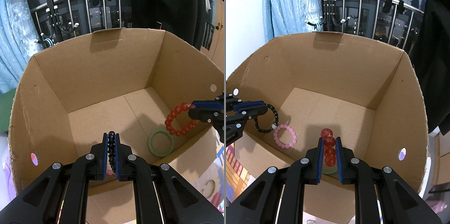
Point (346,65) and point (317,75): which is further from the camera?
Point (317,75).
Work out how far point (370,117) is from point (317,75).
0.198 m.
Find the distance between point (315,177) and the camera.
0.062 m.
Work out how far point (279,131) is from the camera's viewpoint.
0.273 m.
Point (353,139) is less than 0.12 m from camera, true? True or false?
False.
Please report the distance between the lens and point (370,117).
0.309 m.
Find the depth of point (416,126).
0.086 m.
